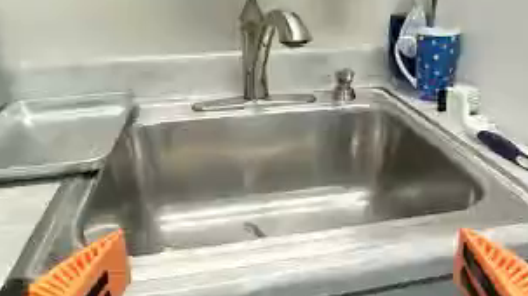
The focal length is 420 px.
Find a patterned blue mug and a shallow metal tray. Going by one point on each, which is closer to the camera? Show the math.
Patterned blue mug: pixel (436, 44), depth ≈ 81.8 cm
Shallow metal tray: pixel (40, 138), depth ≈ 71.8 cm
Depths: 71.8 < 81.8
Closer: shallow metal tray
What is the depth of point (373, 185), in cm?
88.8
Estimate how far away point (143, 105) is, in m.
0.872
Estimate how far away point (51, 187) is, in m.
0.574
